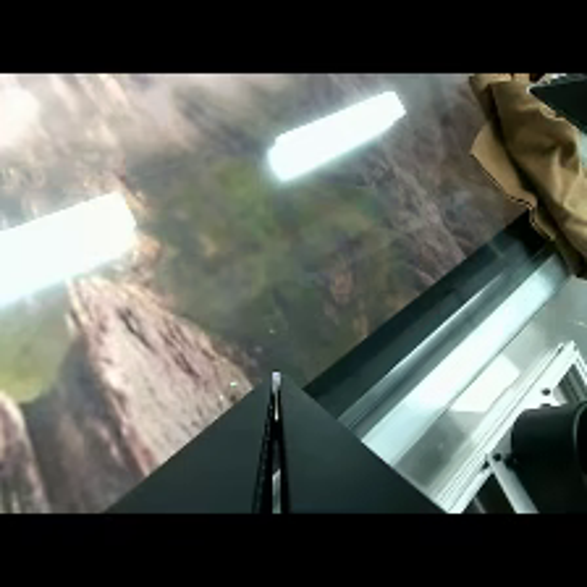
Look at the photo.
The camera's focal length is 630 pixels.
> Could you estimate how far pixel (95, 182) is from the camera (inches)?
I'd say 19.1 in.
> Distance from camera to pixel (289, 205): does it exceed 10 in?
Yes
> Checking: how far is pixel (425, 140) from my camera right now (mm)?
Close to 747 mm.
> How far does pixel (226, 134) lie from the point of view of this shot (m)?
It's 0.569 m away.
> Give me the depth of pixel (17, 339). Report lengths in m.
It's about 0.423 m away.
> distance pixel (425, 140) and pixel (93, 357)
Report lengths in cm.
I get 48.9 cm.
